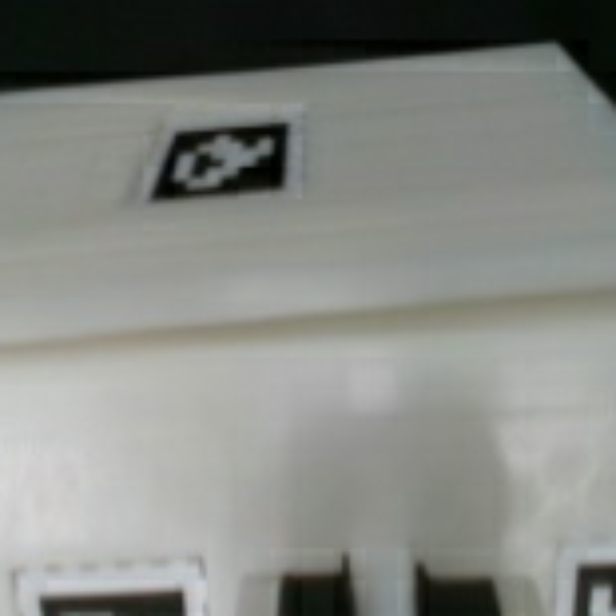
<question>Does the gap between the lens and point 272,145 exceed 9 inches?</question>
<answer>No</answer>
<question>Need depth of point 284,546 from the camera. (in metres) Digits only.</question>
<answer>0.109</answer>
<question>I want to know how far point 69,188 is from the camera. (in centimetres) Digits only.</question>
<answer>11.1</answer>
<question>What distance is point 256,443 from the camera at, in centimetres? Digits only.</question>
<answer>10.4</answer>
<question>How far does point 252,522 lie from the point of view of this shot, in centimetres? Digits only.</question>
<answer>10.8</answer>
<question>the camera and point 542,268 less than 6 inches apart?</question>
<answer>Yes</answer>
